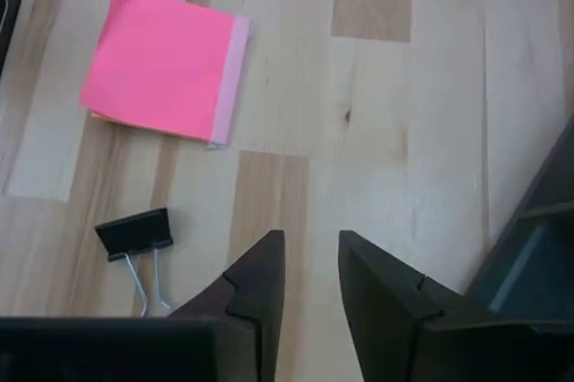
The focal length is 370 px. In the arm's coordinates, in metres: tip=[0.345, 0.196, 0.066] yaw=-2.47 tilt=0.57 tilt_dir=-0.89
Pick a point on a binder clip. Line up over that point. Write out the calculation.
Binder clip: pixel (133, 235)
Where the gripper would land: (299, 250)
Error right in the image ≈ -0.083 m
Error up in the image ≈ 0.007 m
Image right, in the arm's axes = (cos(yaw), sin(yaw)) = (cos(-2.47), sin(-2.47)) = (-0.783, -0.622)
Image up, in the arm's axes = (-sin(yaw), cos(yaw)) = (0.622, -0.783)
Move = error right * image right + error up * image up = -0.083 * (-0.783, -0.622) + 0.007 * (0.622, -0.783) = (0.069, 0.046) m
Goal = tip + move = (0.345, 0.196) + (0.069, 0.046) = (0.414, 0.242) m
Distance to move = sqrt(0.069^2 + 0.046^2) = 0.083 m
Lined up to begin with (within 0.02 m)? 0.083 >= 0.02, so no
